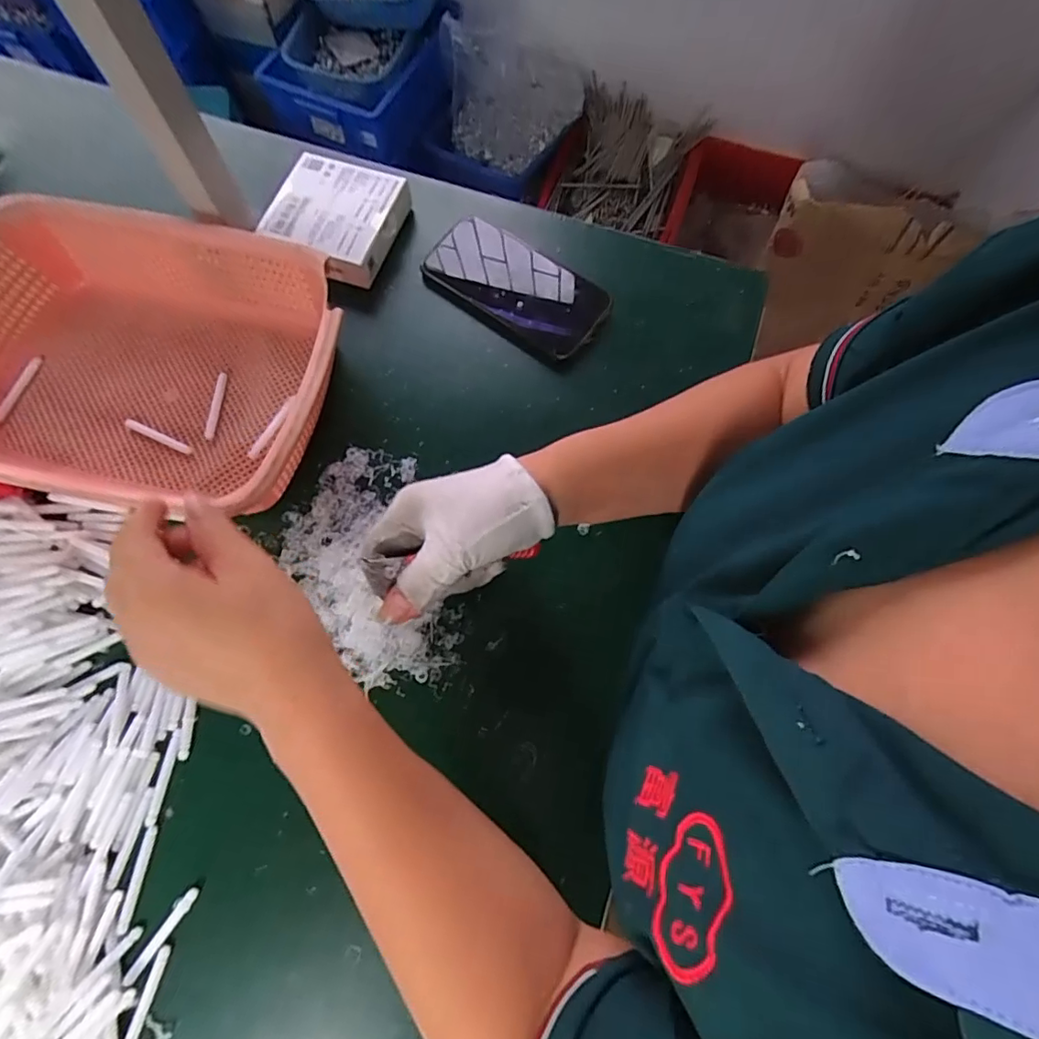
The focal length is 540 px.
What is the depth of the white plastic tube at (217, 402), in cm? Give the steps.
Opposite edges: (224, 371), (207, 441)
Real size: about 5.8 cm
Size in the image = sqrt((224 - 207)^2 + (441 - 371)^2) = 72 px
Depth = focal length * real size / size in the image = 540 * 5.8 / 72 = 43.5 cm
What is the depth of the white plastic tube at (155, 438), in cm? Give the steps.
Opposite edges: (124, 421), (193, 453)
Real size: about 6.0 cm
Size in the image = sqrt((193 - 124)^2 + (453 - 421)^2) = 76 px
Depth = focal length * real size / size in the image = 540 * 6.0 / 76 = 42.6 cm
